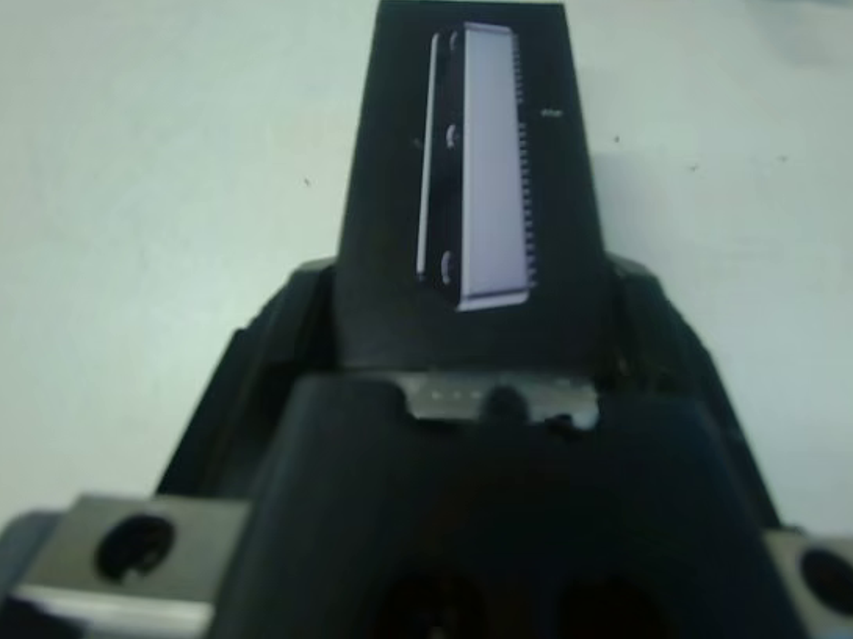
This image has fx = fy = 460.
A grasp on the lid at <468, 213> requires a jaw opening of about 55 mm.
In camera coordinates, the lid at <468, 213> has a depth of 100 mm.
